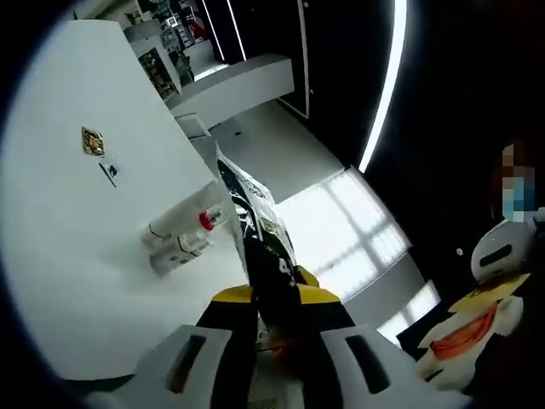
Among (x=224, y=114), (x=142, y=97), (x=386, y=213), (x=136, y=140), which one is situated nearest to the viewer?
(x=136, y=140)

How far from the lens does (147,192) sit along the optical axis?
36.7cm

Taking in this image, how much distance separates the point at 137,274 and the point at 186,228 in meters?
0.136

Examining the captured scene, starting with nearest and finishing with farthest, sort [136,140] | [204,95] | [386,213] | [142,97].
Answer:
1. [136,140]
2. [142,97]
3. [204,95]
4. [386,213]

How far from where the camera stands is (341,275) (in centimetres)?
232.1

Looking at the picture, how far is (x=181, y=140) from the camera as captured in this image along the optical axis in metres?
0.939

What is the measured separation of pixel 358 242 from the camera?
248.5cm

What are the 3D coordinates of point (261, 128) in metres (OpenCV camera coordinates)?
(-0.323, -1.568, 3.493)

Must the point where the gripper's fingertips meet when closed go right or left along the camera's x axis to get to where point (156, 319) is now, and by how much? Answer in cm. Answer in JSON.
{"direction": "left", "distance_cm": 18.7}

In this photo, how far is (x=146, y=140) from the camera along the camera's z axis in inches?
18.06

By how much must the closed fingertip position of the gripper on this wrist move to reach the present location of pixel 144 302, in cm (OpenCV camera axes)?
(-20.3, 10.3, 6.7)

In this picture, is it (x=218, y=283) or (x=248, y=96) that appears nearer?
(x=218, y=283)

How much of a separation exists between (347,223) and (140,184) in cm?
271.1

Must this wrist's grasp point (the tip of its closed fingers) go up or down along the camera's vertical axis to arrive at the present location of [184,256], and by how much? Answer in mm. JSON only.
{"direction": "down", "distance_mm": 44}

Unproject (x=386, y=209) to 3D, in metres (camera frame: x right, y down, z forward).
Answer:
(1.837, 0.085, 2.622)

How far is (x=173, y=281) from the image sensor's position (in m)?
0.301

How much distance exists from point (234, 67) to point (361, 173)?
116.42 inches

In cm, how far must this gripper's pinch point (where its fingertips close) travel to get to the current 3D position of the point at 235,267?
71.6

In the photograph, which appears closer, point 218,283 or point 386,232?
point 218,283

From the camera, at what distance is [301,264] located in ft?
8.067

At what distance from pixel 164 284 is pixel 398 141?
2720 mm

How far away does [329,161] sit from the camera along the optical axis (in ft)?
10.056

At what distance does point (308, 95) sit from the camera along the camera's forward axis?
2.891 meters

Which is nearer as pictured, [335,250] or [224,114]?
[335,250]

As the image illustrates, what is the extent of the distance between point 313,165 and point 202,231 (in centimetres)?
292.5

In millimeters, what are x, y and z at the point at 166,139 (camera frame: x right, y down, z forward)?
(-496, -292, 664)

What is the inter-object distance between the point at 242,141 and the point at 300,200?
1.660 m
